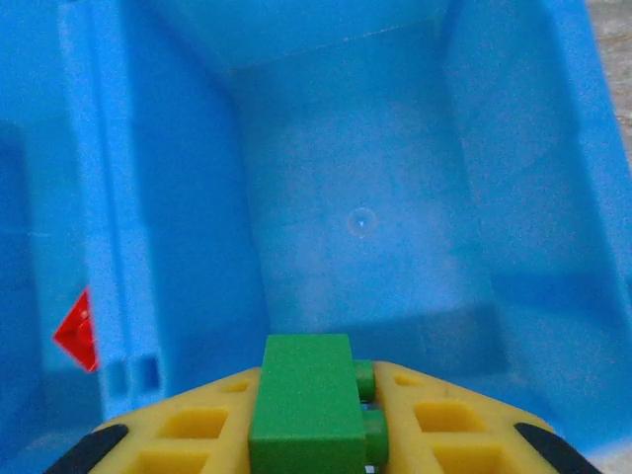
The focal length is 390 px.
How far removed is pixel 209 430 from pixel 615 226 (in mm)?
110

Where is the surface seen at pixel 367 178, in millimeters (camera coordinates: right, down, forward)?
(29, -34, 223)

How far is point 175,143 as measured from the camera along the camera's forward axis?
0.521 ft

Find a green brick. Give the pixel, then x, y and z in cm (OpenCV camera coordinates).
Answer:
(304, 395), at (-0.2, 2.9, 7.1)

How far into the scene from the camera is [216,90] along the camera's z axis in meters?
0.217

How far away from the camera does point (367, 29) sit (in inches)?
8.65

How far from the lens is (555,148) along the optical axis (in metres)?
0.118

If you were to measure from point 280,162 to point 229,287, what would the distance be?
88 mm

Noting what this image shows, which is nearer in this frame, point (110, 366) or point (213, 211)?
point (110, 366)

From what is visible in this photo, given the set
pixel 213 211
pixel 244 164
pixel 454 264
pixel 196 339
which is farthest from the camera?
pixel 244 164

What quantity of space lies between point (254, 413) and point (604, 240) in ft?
0.327

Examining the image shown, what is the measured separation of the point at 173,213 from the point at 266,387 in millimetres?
91

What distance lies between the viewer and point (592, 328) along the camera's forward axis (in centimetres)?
11.7

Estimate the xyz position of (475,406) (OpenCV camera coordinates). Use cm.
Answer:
(2.8, 3.0, 6.9)

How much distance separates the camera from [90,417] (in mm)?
236

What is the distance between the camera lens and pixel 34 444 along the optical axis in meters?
0.229

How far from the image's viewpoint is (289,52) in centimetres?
23.0

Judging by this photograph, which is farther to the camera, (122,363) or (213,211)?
(213,211)
